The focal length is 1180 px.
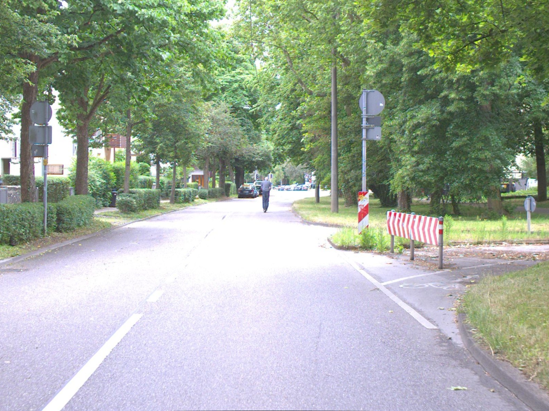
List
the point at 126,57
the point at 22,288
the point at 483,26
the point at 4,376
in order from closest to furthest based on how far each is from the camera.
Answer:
the point at 4,376 < the point at 22,288 < the point at 483,26 < the point at 126,57

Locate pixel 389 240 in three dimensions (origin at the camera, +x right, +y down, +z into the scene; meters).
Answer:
(2.57, 0.79, 26.30)

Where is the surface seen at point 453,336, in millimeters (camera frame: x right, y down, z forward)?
(1823, 1325, 11976)

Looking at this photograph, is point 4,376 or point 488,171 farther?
point 488,171

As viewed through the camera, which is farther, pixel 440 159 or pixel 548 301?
pixel 440 159

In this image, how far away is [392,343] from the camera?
11418 mm

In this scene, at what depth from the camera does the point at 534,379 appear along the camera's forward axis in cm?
875

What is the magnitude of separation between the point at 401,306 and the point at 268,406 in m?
6.90

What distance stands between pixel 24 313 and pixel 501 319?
18.7 ft

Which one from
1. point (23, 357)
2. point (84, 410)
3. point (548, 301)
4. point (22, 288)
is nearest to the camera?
point (84, 410)

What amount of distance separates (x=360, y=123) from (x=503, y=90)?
52.2 feet

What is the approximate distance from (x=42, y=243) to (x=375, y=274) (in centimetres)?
995

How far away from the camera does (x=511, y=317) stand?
11533 mm

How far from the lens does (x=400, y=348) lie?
436 inches

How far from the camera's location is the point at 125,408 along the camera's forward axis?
7926 millimetres

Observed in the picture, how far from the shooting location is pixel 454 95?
42.0 m

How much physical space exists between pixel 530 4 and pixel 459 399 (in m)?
15.3

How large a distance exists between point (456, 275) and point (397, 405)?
39.6ft

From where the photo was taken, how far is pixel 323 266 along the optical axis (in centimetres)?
2182

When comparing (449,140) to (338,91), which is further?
(338,91)

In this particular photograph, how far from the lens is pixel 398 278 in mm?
19210

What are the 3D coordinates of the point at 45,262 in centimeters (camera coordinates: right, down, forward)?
(-438, 109, 2242)

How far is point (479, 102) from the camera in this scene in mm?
41467
